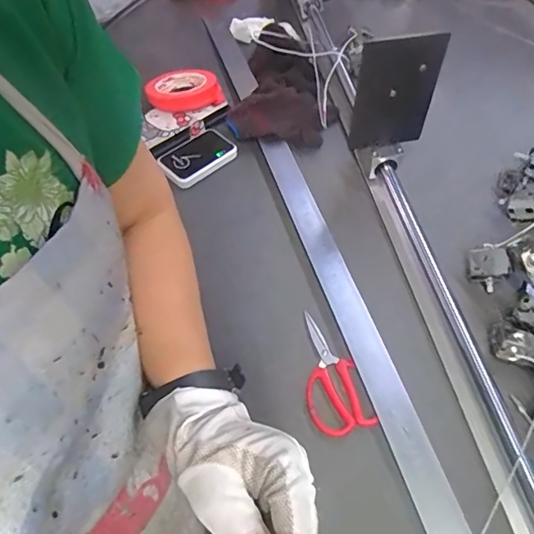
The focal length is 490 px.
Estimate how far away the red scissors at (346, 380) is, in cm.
51.6
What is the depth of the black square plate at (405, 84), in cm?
59.2
